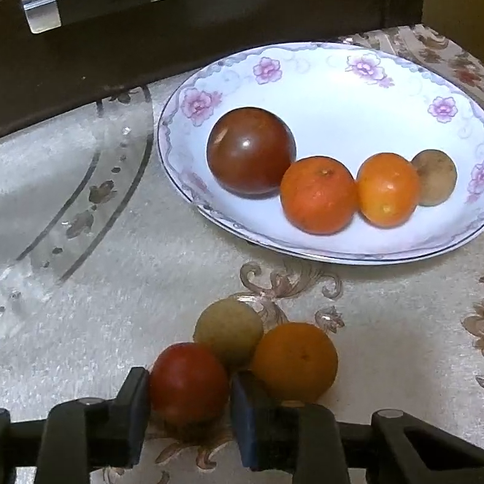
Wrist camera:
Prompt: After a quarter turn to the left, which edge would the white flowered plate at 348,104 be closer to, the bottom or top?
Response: Top

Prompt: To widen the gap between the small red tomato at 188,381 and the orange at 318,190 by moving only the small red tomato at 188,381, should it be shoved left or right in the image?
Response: Left

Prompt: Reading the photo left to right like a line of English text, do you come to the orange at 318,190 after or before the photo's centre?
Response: After

